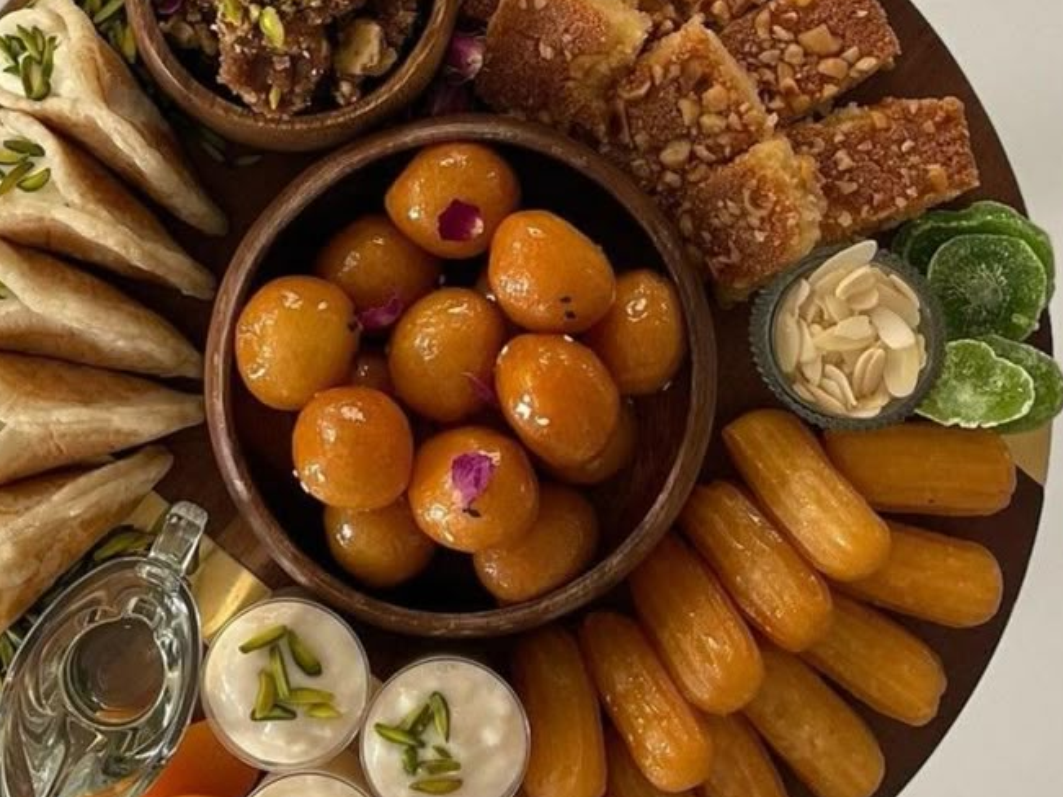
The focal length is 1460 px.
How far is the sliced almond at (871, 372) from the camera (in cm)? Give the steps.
Opposite edges: (870, 347), (866, 398)
Real size ≈ 1.9 cm
Size in pixels = √((870 − 866)² + (398 − 347)²) = 51 px
Depth = focal length × real size / size in pixels = 1460 × 1.9 / 51 = 54.4 cm
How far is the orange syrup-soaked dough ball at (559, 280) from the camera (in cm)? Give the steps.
Opposite edges: (486, 273), (615, 273)
Real size ≈ 4.4 cm
Size in pixels = 615 − 486 = 129 px
Depth = focal length × real size / size in pixels = 1460 × 4.4 / 129 = 49.8 cm
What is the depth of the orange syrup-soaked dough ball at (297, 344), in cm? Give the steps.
Opposite edges: (296, 275), (296, 412)
Real size ≈ 4.7 cm
Size in pixels = 412 − 275 = 137 px
Depth = focal length × real size / size in pixels = 1460 × 4.7 / 137 = 50.1 cm
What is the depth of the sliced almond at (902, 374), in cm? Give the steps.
Opposite edges: (904, 347), (904, 398)
Real size ≈ 1.9 cm
Size in pixels = 398 − 347 = 51 px
Depth = focal length × real size / size in pixels = 1460 × 1.9 / 51 = 54.4 cm
